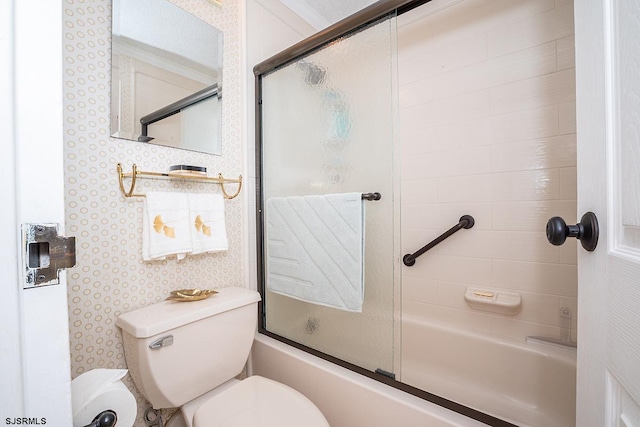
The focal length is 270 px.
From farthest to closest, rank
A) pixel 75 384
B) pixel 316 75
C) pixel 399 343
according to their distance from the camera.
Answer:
pixel 316 75
pixel 399 343
pixel 75 384

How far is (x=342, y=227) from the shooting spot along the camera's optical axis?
1.10 metres

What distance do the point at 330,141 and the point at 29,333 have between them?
1062mm

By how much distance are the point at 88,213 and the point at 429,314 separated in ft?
5.69

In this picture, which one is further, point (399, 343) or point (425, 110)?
point (425, 110)

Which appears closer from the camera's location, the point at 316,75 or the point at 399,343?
the point at 399,343

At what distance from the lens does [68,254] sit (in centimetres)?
38

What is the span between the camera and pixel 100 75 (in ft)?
3.11

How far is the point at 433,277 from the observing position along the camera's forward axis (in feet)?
5.28

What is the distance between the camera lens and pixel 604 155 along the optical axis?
1.39 feet

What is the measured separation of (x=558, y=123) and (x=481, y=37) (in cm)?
62

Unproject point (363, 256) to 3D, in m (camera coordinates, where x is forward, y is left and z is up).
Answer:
(1.07, -0.17, -0.17)

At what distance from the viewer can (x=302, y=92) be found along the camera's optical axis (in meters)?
1.30

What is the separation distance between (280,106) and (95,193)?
0.89 meters

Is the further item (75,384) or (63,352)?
(75,384)

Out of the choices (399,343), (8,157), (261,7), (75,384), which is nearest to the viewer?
(8,157)

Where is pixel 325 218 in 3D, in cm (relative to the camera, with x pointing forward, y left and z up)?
(115, -2, -2)

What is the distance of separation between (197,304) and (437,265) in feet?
4.28

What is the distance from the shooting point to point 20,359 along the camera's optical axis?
0.34 meters

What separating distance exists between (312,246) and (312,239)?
32mm

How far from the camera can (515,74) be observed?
1.36 metres

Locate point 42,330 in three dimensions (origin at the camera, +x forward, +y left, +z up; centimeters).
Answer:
(36, 37, -16)

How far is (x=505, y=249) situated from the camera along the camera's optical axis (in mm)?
1390
